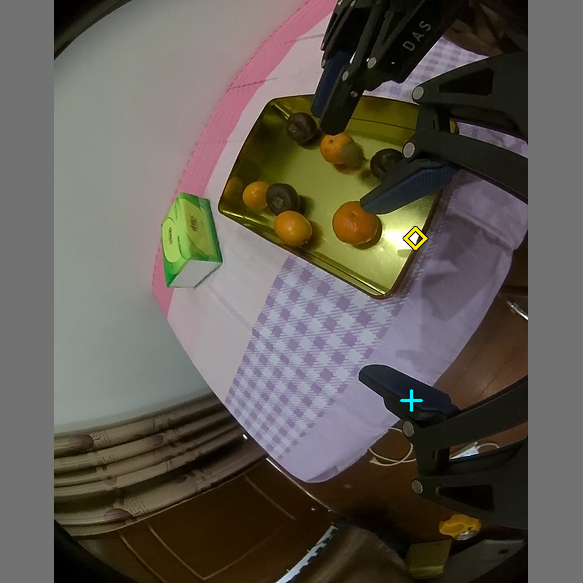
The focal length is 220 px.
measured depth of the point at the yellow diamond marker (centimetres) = 18.1
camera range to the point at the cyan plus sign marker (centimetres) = 7.0
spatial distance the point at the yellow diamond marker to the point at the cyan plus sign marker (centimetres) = 15.5
